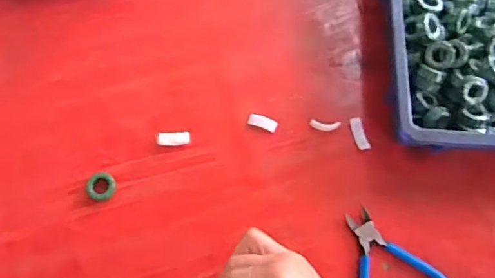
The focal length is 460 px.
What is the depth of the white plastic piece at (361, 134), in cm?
55.8
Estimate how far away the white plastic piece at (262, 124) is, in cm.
56.1
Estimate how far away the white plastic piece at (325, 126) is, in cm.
56.3
